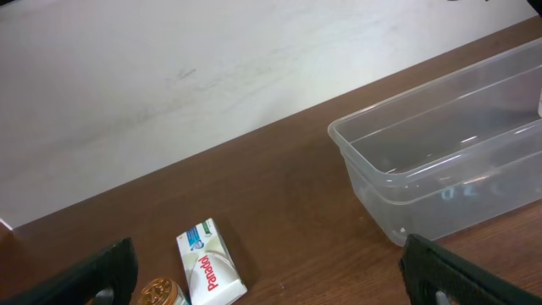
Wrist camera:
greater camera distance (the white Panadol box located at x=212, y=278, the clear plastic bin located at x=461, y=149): the clear plastic bin
